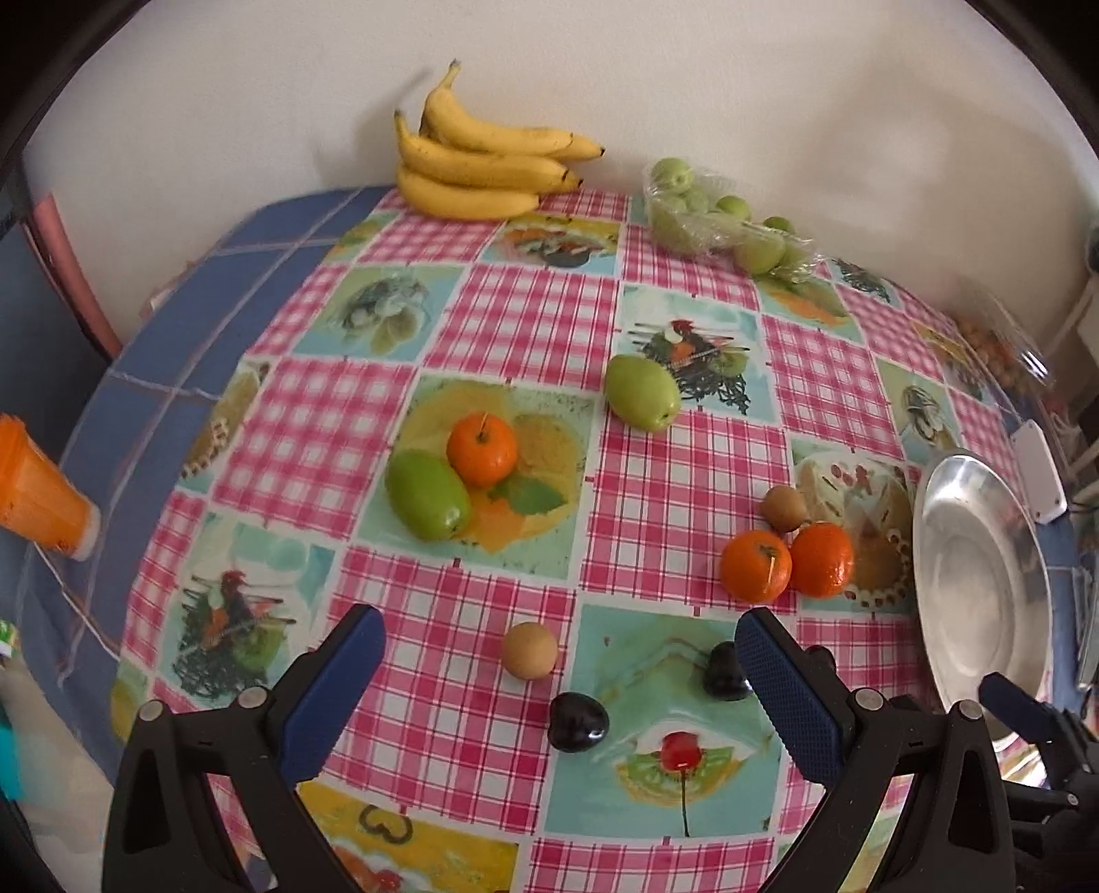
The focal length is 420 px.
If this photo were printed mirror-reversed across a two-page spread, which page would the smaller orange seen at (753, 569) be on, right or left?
left

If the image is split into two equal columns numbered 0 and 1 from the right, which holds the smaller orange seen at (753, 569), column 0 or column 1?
column 0

